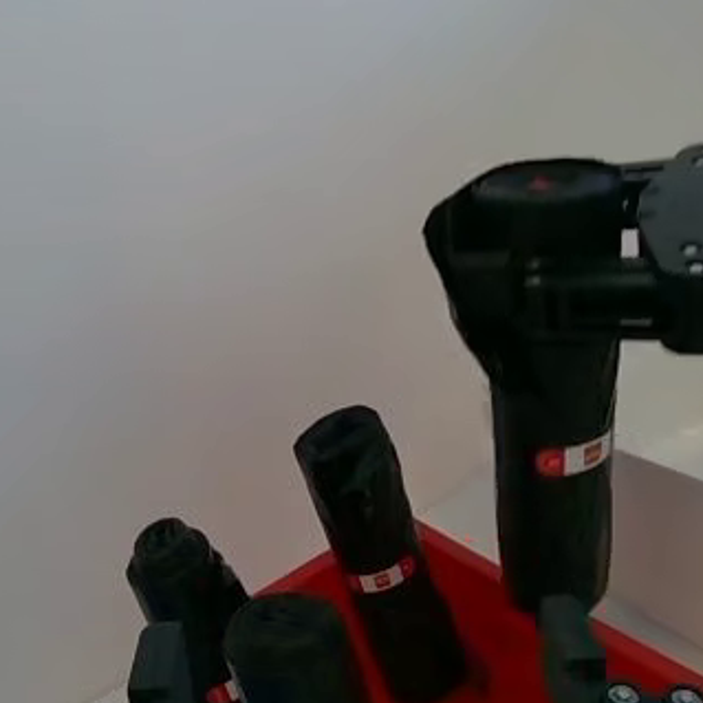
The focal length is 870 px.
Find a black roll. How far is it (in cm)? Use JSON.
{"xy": [347, 455], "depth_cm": 39.2}
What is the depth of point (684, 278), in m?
0.22
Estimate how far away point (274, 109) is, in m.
0.53
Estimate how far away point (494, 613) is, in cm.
43.0
